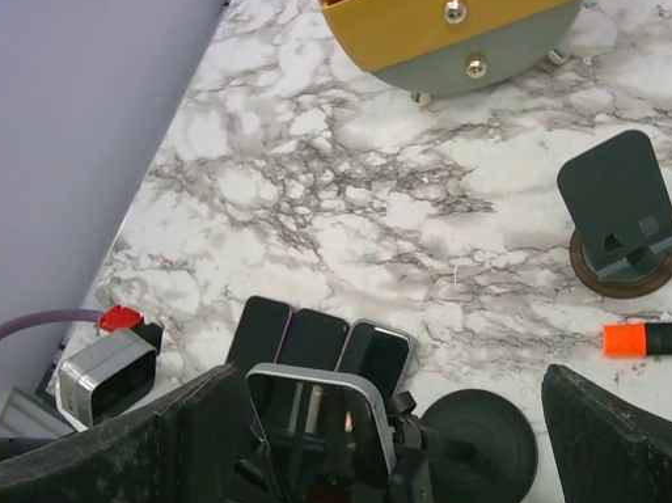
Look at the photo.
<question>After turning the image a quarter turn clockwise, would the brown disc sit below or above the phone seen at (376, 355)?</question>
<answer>below</answer>
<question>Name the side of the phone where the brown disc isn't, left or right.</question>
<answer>left</answer>
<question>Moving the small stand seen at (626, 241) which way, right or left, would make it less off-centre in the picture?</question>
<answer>left</answer>
